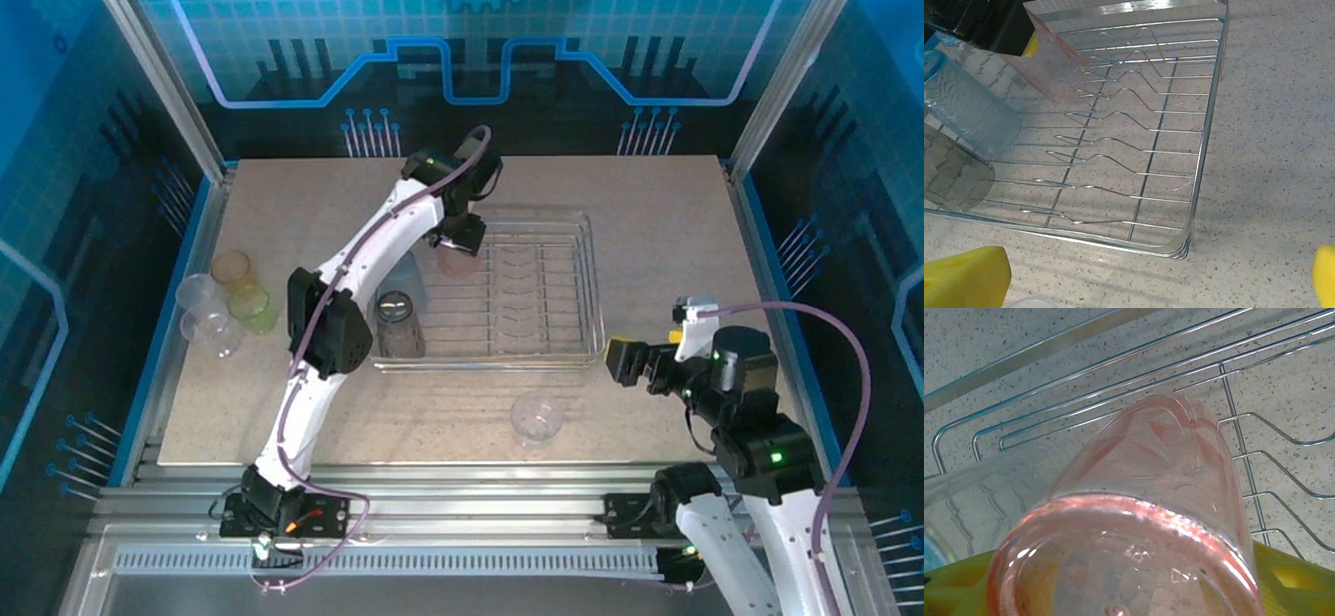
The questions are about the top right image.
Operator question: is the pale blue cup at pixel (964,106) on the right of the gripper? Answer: no
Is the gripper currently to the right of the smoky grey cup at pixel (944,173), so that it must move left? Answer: yes
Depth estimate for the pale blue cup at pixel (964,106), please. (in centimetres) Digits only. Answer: 39
